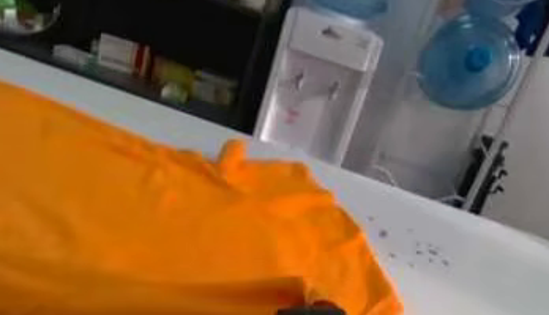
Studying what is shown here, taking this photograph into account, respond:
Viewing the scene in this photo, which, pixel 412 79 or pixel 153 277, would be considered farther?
pixel 412 79

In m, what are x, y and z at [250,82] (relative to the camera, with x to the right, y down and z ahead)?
(-0.081, -0.248, 1.754)

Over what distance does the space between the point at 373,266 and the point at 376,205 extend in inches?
6.41

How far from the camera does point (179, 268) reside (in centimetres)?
38.9

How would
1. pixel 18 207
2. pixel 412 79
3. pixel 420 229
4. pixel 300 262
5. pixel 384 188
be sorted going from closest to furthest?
1. pixel 18 207
2. pixel 300 262
3. pixel 420 229
4. pixel 384 188
5. pixel 412 79

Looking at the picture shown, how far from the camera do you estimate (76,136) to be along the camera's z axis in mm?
550

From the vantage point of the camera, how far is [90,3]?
2.012 metres

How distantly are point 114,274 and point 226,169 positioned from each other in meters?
0.225

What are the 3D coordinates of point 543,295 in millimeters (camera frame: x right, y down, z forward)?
(278, 142, 518)

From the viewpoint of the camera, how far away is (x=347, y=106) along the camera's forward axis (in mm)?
1614

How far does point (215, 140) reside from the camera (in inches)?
25.66

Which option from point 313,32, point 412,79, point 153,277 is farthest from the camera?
point 412,79

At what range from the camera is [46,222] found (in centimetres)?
39.4

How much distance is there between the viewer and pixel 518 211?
6.584ft

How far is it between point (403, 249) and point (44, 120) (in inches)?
15.92

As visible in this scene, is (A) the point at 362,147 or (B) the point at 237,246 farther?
(A) the point at 362,147

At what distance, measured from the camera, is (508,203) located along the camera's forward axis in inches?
78.87

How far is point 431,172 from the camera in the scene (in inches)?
79.28

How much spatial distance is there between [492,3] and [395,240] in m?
1.211

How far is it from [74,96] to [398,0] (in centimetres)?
144.2

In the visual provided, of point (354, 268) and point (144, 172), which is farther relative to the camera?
point (144, 172)

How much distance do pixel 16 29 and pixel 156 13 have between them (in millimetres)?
491

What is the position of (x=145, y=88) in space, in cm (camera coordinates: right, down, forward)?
(-45.7, -24.1, 186.6)
